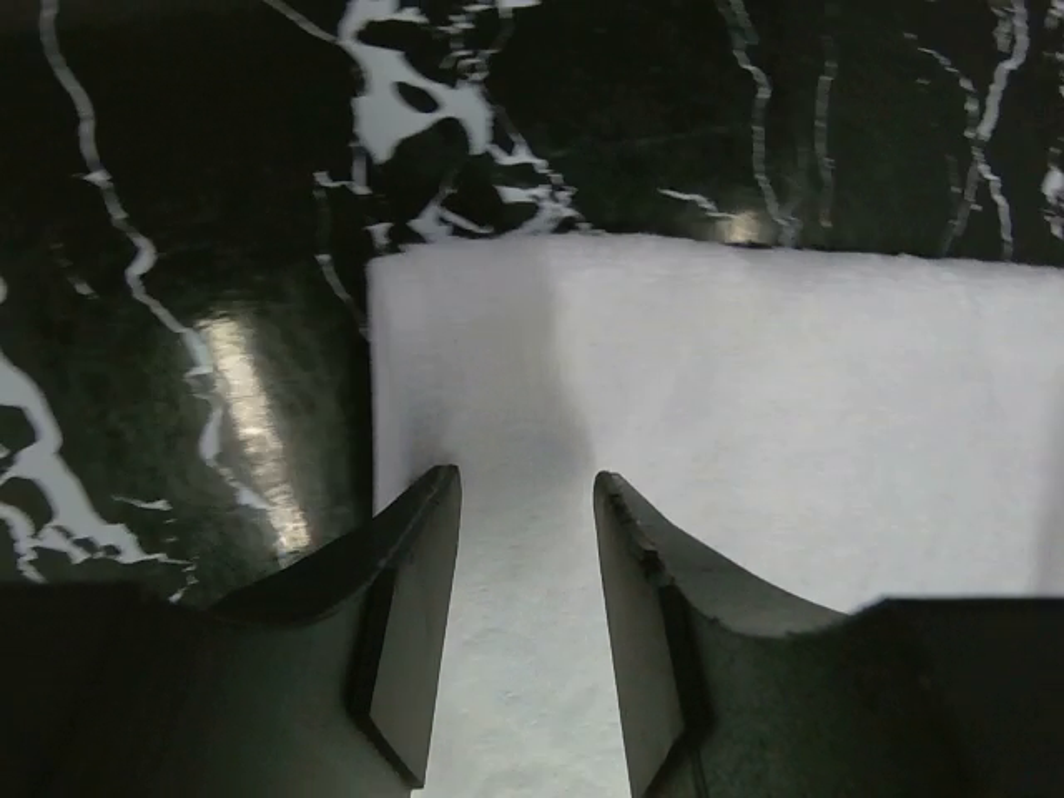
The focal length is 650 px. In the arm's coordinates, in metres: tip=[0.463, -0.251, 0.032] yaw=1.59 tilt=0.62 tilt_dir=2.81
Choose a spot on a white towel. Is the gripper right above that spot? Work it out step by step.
White towel: at (843, 419)
Spot straight below the gripper: (514, 468)
Gap right in the image ≈ 0.090 m
Gap up in the image ≈ 0.008 m
Image right, in the arm's axes = (cos(yaw), sin(yaw)) = (cos(1.59), sin(1.59)) = (-0.019, 1.000)
Image up, in the arm's axes = (-sin(yaw), cos(yaw)) = (-1.000, -0.019)
Move = gap right · image right + gap up · image up = 0.090 · (-0.019, 1.000) + 0.008 · (-1.000, -0.019) = (-0.010, 0.090) m
Goal = tip + move = (0.463, -0.251) + (-0.010, 0.090) = (0.453, -0.161) m
Length of the move = √((-0.010)² + 0.090²) = 0.091 m
Lined up (within 0.02 m)? 0.091 ≥ 0.02, so no
